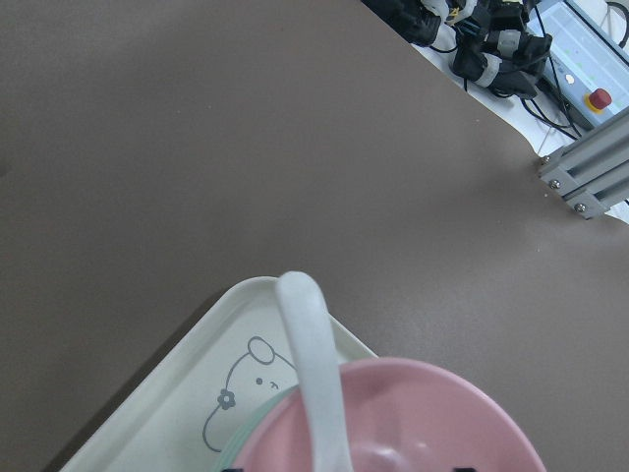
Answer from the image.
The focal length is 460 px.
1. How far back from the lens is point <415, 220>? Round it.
35 centimeters
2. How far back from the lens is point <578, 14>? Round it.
71 centimeters
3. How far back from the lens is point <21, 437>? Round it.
21 centimeters
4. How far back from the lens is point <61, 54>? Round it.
30 centimeters
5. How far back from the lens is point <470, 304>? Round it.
34 centimeters
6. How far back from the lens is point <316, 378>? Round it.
16 centimeters
